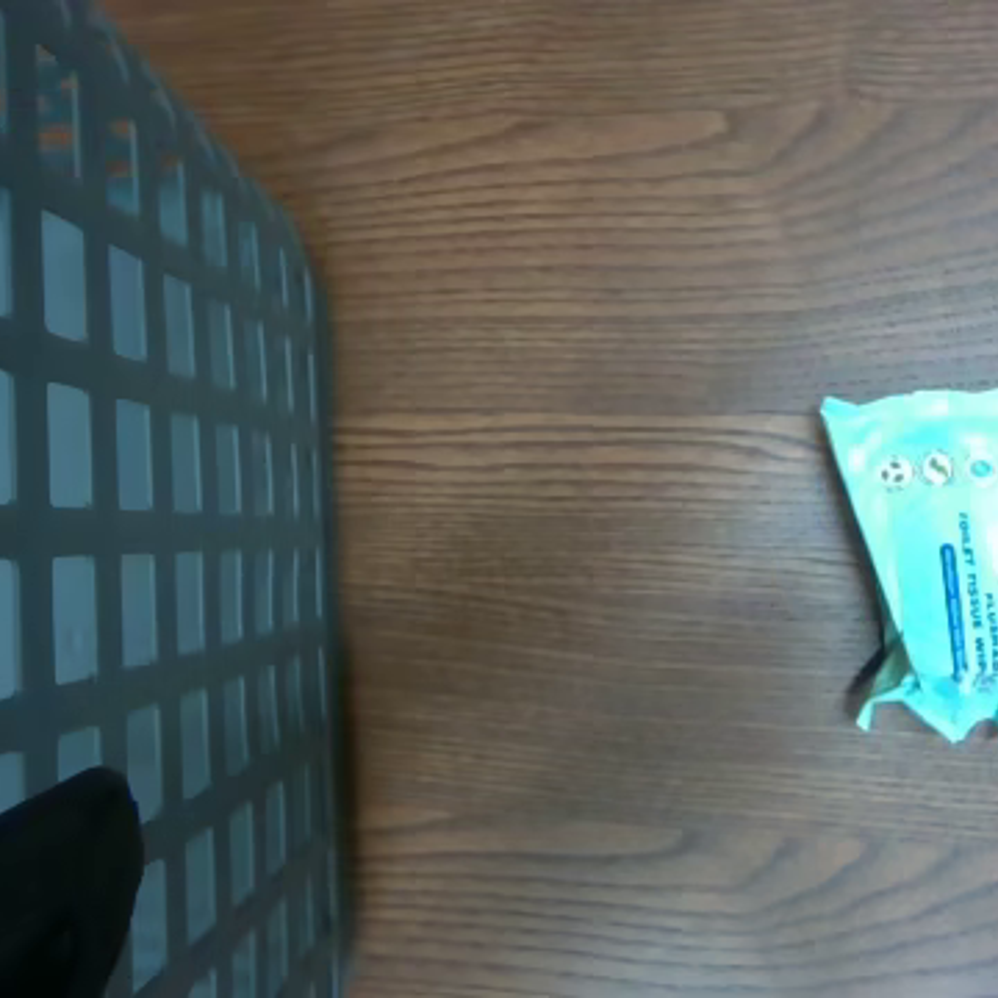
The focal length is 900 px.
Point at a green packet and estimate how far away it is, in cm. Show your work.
Pixel: (941, 453)
Opposite edges: (941, 393), (964, 733)
Span in pixels = sqrt((964 - 941)^2 + (733 - 393)^2) = 341 px
Real span: about 12.0 cm
Distance = focal length * real span / span in pixels = 900 * 12.0 / 341 = 31.7 cm
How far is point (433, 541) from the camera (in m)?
0.37
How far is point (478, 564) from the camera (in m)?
0.37
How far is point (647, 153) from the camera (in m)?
0.36
